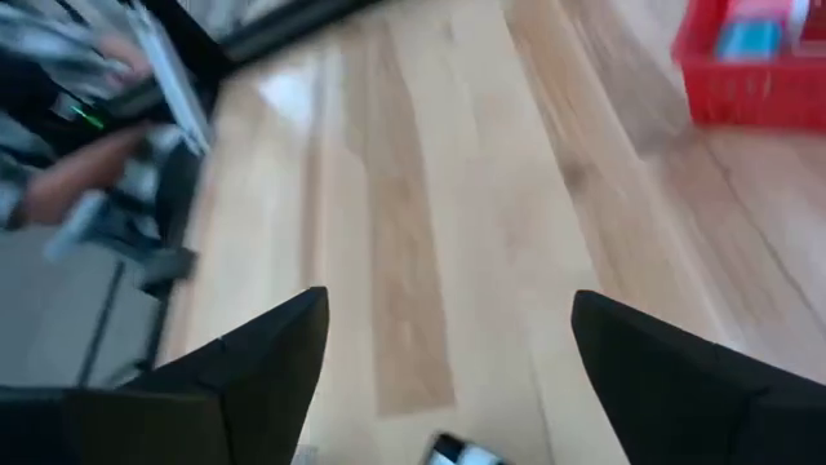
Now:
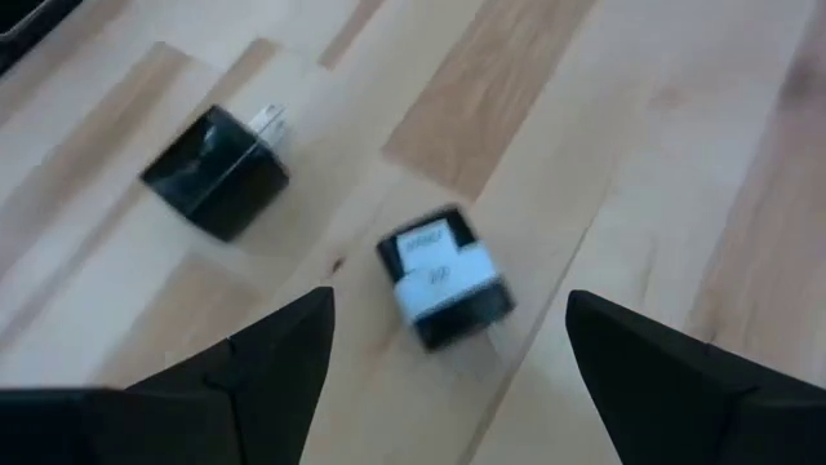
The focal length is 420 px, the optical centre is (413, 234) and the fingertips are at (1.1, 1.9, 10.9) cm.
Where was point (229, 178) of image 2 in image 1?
out of view
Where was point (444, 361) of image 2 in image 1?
out of view
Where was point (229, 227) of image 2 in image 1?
out of view
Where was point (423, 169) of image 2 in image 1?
[412, 408]
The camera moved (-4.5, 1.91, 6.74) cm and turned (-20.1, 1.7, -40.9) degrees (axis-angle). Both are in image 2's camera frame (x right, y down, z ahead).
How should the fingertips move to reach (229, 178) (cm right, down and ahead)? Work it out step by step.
Match in image 1: out of view, so can't triangulate
Estimated depth ≈ 14.7 cm
Right of the camera = (x - centre x) · depth / focal length = (229 - 413) · 14.7 / 420 = -6.4 cm
Down from the camera = (y - centre y) · depth / focal length = (178 - 234) · 14.7 / 420 = -2.0 cm
From the fingertips = (right, down, depth) - fingertips = (-6.4, -2.0, 14.7) - (1.1, 1.9, 10.9) = (-7.5, -3.9, 3.8) cm
Between the fingers? no
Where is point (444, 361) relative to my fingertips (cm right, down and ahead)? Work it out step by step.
Match in image 1: out of view, so can't triangulate
Estimated depth ≈ 15.0 cm
Right of the camera = (x - centre x) · depth / focal length = (444 - 413) · 15.0 / 420 = 1.1 cm
Down from the camera = (y - centre y) · depth / focal length = (361 - 234) · 15.0 / 420 = 4.5 cm
From the fingertips = (right, down, depth) - fingertips = (1.1, 4.5, 15.0) - (1.1, 1.9, 10.9) = (0.0, 2.6, 4.1) cm
Between the fingers? no
